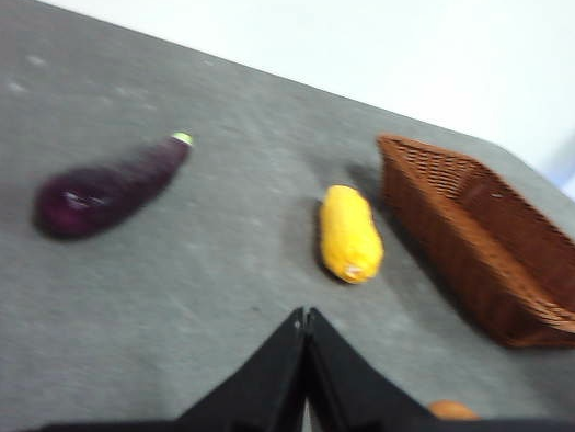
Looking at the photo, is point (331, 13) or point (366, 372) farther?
point (331, 13)

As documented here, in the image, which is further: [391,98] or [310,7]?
[391,98]

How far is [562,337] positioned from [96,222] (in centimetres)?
37.2

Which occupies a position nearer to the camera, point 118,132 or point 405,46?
point 118,132

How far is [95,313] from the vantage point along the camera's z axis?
0.27m

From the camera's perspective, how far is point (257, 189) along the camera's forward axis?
458 millimetres

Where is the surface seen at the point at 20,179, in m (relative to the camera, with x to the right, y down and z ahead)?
(-0.173, -0.024, 0.331)

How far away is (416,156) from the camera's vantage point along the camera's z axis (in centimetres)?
57.8

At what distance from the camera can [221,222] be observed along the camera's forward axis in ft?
1.28

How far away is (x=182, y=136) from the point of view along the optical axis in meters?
0.44

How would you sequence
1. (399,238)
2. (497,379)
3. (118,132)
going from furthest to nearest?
(399,238) → (118,132) → (497,379)

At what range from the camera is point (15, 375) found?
0.22m

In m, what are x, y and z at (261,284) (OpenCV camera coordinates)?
(-0.018, 0.048, 0.347)

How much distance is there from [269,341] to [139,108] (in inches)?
16.71

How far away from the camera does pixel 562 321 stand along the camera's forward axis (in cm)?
35.9

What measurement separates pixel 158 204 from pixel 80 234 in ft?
0.27

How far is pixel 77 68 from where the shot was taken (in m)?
0.50

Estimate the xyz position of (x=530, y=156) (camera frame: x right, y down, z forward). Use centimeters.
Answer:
(53.9, -13.3, 109.2)

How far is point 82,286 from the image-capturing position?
280 mm

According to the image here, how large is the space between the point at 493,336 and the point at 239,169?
0.27 meters

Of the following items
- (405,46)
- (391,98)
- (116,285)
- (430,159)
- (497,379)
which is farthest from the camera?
(391,98)

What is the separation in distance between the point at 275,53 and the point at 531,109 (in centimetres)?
57.1

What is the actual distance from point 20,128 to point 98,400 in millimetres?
236
